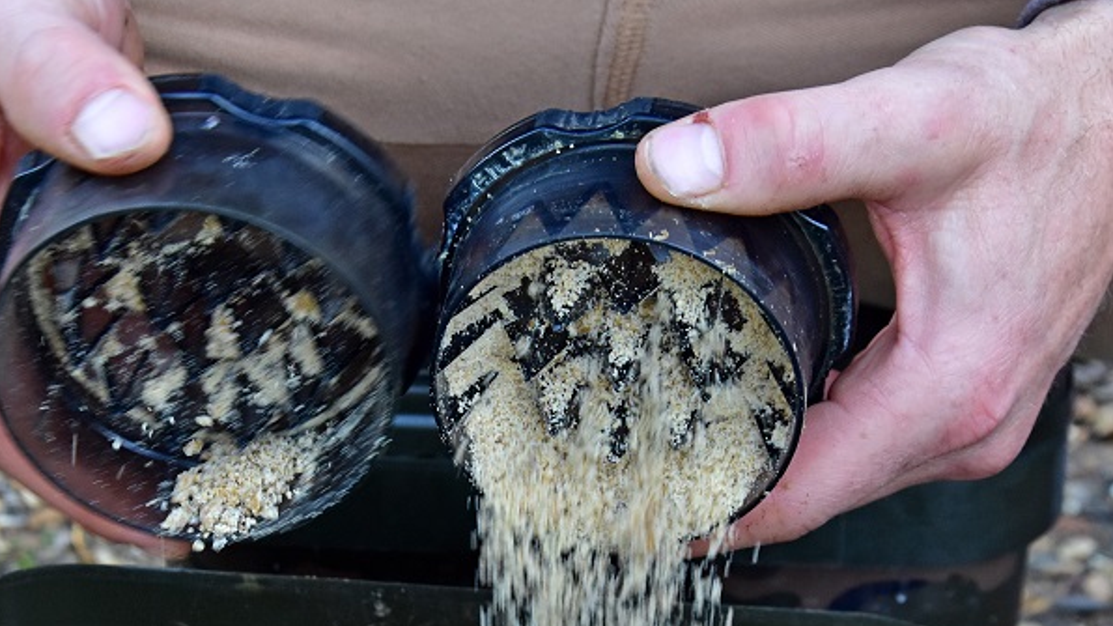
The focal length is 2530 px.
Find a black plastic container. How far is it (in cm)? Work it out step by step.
Pixel: (822, 567)
Opposite edges: (202, 559), (1031, 544)
Span in pixels = √((1031 - 202)² + (559 - 544)²) = 829 px
Real span ≈ 21.0 cm
Distance from the camera = focal length × real span / span in pixels = 2530 × 21.0 / 829 = 64.1 cm
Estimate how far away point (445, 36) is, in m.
0.569
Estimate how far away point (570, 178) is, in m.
0.462
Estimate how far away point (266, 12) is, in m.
0.570
